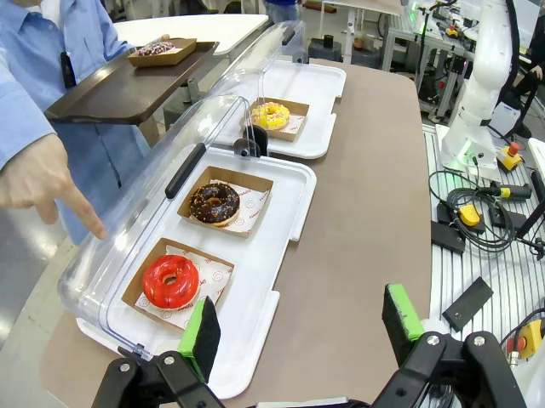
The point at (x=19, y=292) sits 1251 millimetres from the camera.
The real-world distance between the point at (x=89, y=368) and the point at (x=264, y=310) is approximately 302 millimetres.
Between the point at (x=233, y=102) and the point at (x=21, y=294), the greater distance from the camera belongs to the point at (x=21, y=294).
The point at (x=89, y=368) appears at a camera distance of 384 millimetres.
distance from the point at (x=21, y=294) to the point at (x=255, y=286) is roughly 1597 millimetres
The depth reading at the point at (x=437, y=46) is 1791 millimetres.
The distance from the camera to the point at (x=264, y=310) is 432 millimetres.
